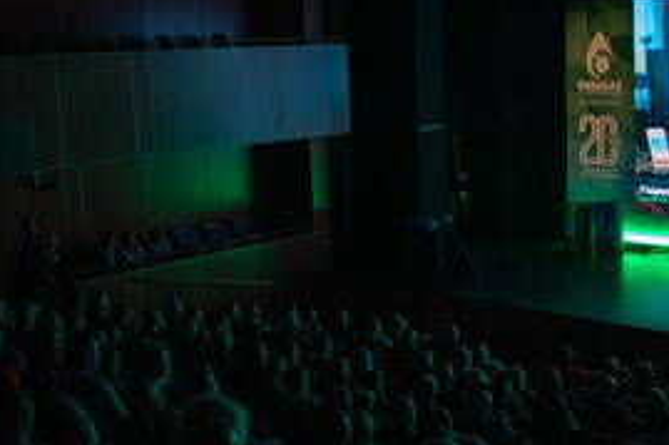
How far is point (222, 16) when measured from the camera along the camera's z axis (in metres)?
12.6

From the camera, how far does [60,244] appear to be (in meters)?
11.1

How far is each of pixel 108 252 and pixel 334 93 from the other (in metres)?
3.37

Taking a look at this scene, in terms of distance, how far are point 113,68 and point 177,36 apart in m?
1.71

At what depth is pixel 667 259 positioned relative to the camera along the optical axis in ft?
38.6

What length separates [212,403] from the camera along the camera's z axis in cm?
288

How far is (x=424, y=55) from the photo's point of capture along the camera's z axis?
12231mm

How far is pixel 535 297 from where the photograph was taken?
408 inches

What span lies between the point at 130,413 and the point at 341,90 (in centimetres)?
849

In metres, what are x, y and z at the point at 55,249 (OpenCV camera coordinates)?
(-2.70, 0.26, 10.30)

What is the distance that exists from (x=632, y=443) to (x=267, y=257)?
22.8ft

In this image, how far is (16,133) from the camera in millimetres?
9875

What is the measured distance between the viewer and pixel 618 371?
747 cm

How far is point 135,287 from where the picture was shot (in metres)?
10.9

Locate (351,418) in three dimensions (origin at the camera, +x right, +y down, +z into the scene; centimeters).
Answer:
(8, 82, 426)

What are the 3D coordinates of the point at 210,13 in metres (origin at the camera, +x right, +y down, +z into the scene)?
(-1.51, -2.56, 12.44)
